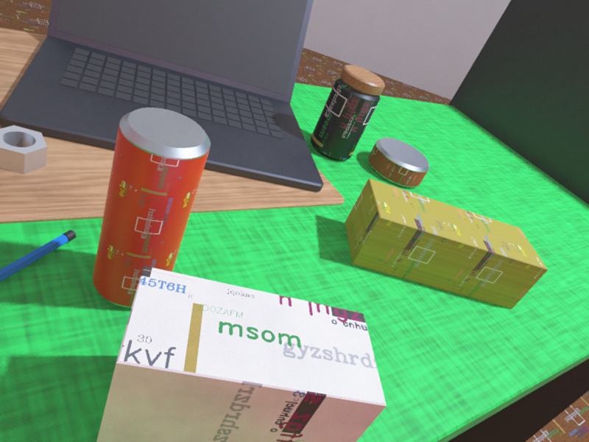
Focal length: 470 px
Prompt: What's the depth to the surface at [152, 356]?
Response: 8.4 inches

Prompt: For this image, determine the depth of the surface at [285, 396].
Response: 9.1 inches

Prompt: how far away is the surface at [40, 165] from the camera in this shot
Response: 16.0 inches

